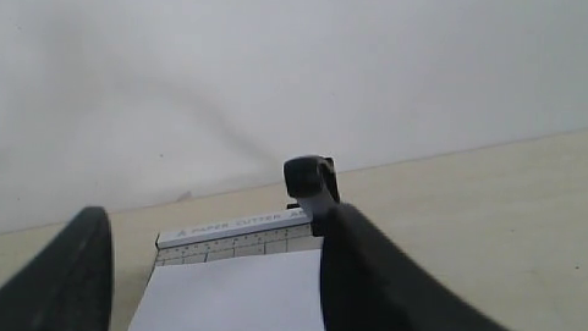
1. Estimate the straight-line distance from the gripper tips to the paper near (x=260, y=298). In millimetres, please. Roughly is fine.
408mm
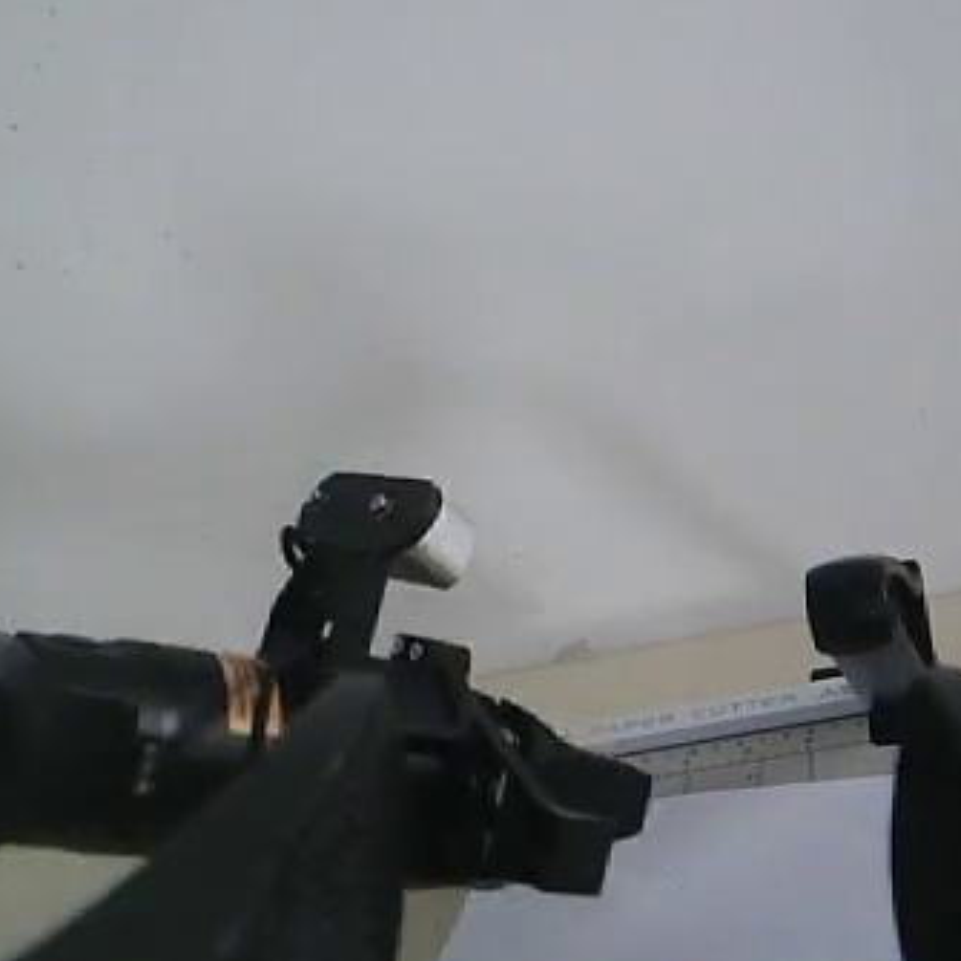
2. Estimate the straight-line distance from the gripper tips to the paper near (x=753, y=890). In millimetres, please. Roughly is fine.
408mm
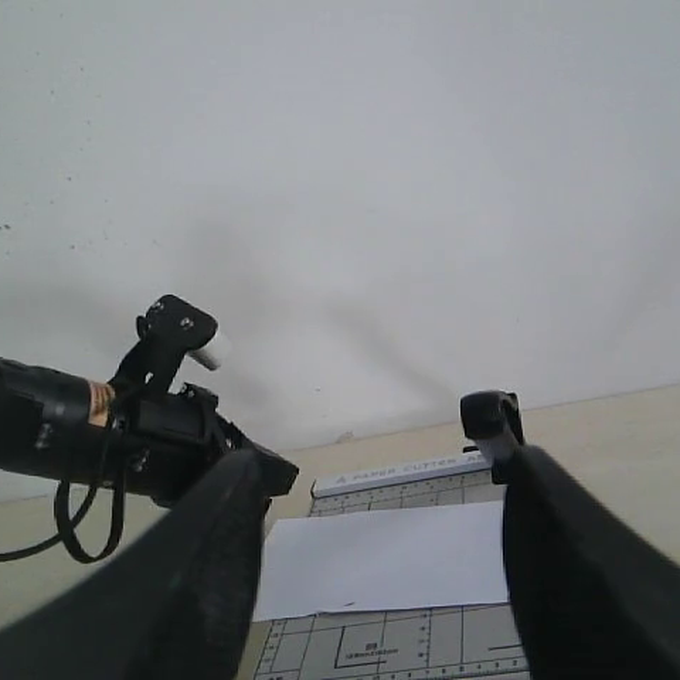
3. Estimate the straight-line distance from the gripper tips to the paper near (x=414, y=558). In millimetres, please. Roughly is fine.
410mm
